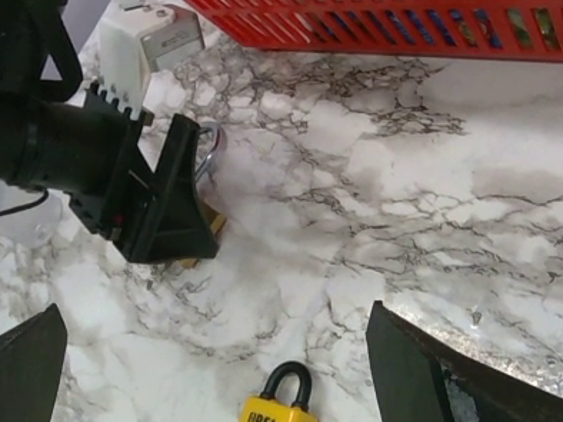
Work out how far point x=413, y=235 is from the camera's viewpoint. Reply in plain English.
That's 348 mm.
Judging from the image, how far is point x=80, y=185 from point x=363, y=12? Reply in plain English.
Best guess: 211 mm.
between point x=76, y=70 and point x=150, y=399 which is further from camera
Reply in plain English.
Point x=150, y=399 is further away.
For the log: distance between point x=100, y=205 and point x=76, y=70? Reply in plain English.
roughly 86 mm
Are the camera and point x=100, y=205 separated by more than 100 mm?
yes
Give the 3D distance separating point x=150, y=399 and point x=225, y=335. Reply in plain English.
approx 80 mm
